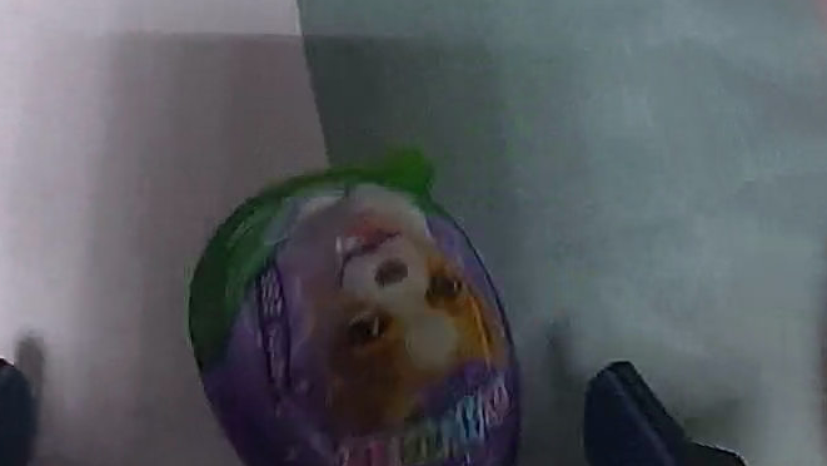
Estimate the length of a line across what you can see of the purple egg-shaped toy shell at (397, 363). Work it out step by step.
Physical size ≈ 4.9 cm
Opposite edges: (212, 410), (509, 336)
Size in pixels = √((509 − 212)² + (410 − 336)²) = 306 px
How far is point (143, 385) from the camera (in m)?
0.12
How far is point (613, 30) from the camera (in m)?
0.17
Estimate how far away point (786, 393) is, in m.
0.14
